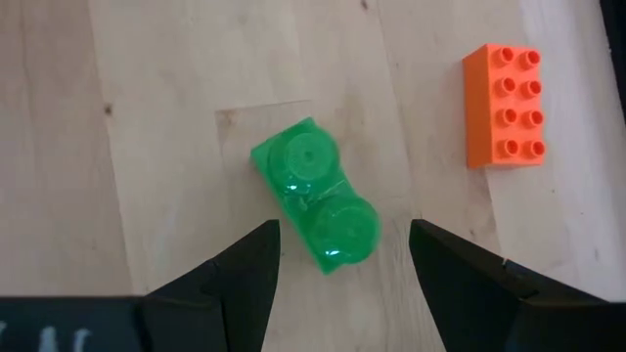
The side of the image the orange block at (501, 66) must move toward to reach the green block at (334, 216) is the left.
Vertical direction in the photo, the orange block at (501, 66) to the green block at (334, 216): down.
